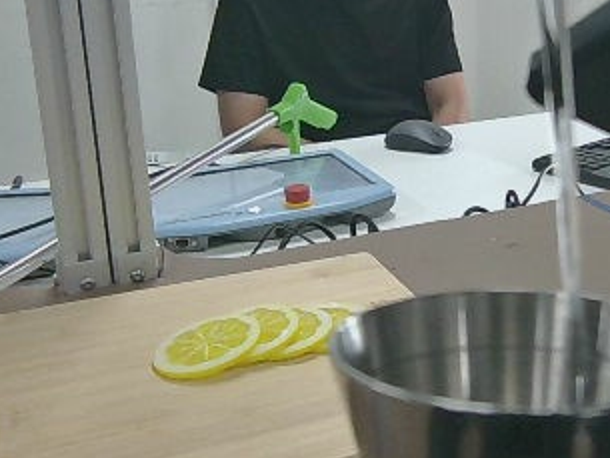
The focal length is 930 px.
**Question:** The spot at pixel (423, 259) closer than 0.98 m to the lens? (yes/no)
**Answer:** yes

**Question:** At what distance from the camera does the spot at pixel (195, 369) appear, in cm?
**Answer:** Approximately 50.4 cm.

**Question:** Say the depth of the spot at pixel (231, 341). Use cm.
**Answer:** 52.3 cm.

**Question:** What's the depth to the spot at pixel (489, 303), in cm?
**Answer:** Its depth is about 16.1 cm.

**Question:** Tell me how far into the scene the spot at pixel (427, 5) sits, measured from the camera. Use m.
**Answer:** It's roughly 1.794 m from the lens.

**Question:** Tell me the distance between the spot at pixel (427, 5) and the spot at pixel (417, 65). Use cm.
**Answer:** 11.9 cm or so.

